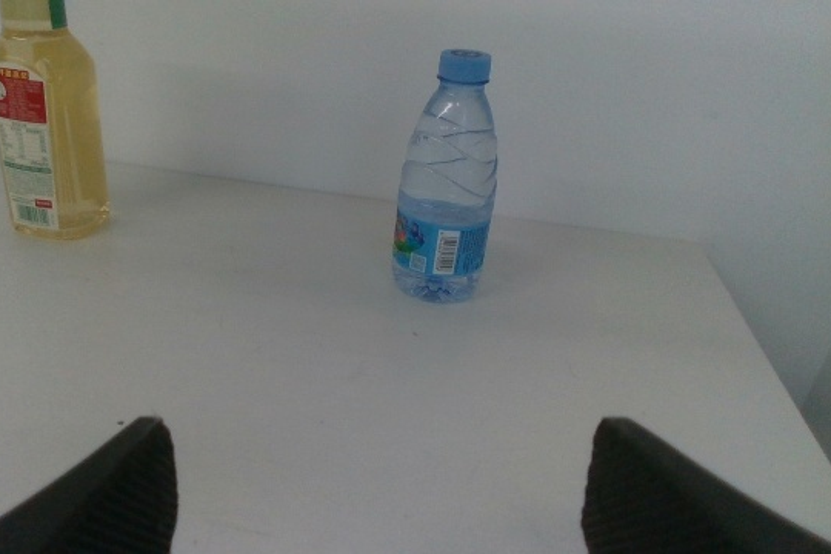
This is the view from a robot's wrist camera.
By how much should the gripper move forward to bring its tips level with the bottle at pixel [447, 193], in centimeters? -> 34.5 centimeters
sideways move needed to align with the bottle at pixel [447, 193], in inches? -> right: 2.2 inches
